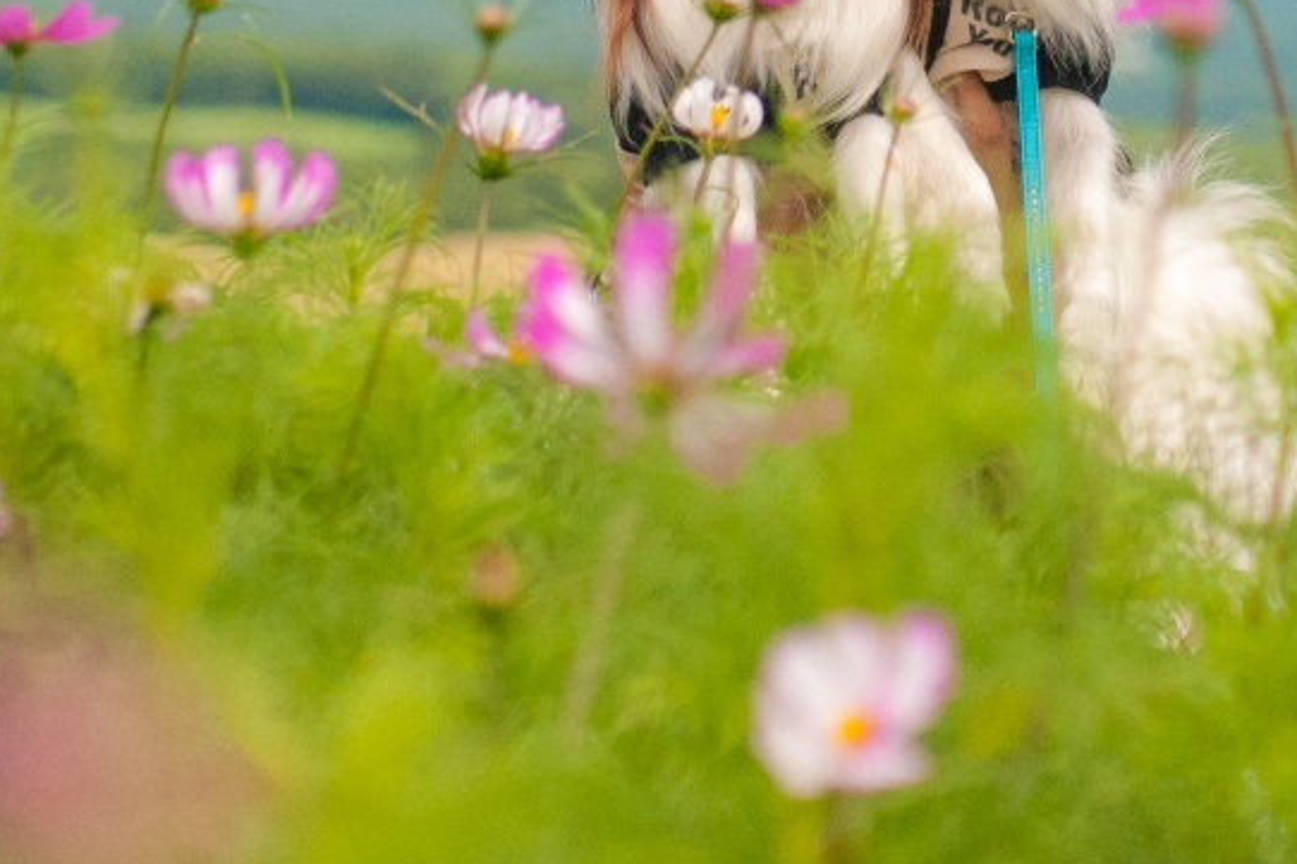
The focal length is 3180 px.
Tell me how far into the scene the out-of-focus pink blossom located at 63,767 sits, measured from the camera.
59.6 centimeters.
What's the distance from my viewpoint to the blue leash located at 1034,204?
125.0 centimeters.
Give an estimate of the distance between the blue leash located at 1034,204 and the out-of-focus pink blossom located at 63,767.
69.7 centimeters.
